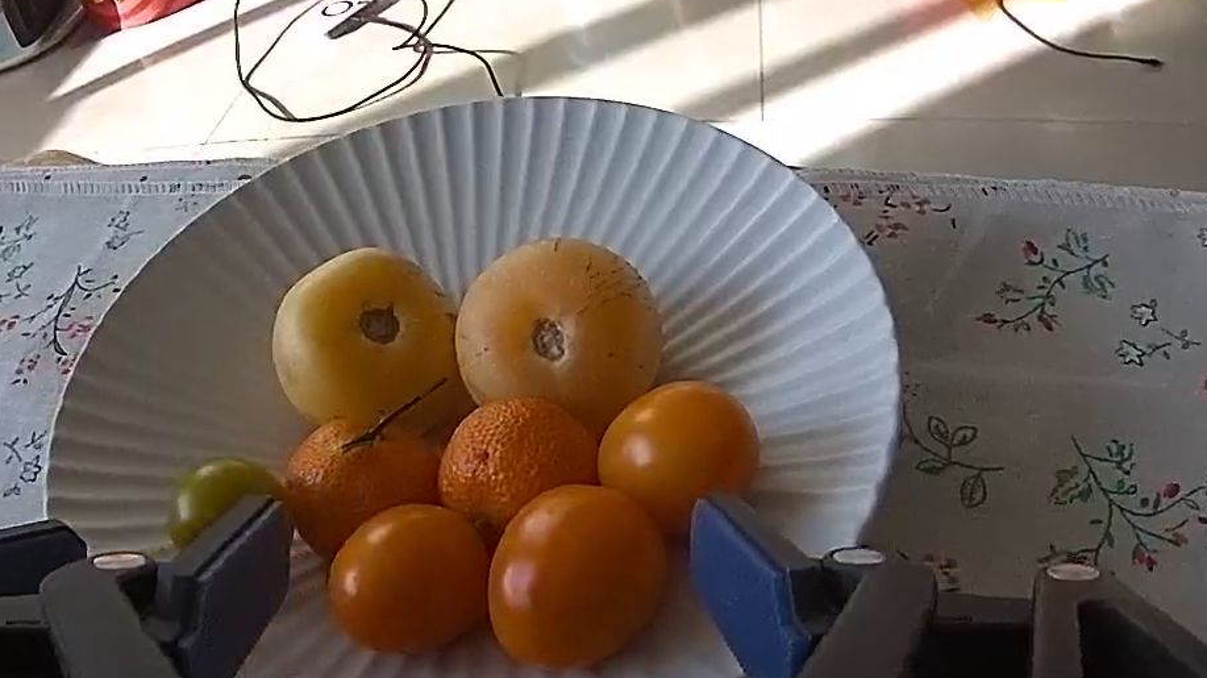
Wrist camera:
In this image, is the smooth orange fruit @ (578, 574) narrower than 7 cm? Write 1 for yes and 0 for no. 1
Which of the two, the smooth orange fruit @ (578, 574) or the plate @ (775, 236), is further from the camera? It's the plate.
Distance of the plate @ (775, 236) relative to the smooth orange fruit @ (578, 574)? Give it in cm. That's roughly 11.2 cm.
